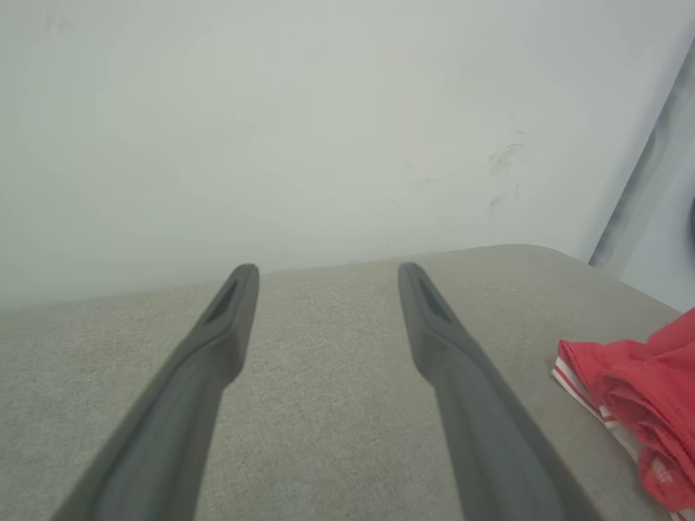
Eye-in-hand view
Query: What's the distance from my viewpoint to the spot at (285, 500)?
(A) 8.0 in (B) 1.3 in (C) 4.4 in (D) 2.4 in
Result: (A)
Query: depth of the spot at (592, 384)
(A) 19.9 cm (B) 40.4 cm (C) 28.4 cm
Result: (C)
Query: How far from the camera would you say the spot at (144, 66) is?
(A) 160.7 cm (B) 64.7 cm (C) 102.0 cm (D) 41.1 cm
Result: (D)
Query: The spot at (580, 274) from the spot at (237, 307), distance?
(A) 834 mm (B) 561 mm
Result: (B)
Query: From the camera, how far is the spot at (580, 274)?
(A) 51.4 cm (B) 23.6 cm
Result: (A)
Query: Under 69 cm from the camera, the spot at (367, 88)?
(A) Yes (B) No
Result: (A)
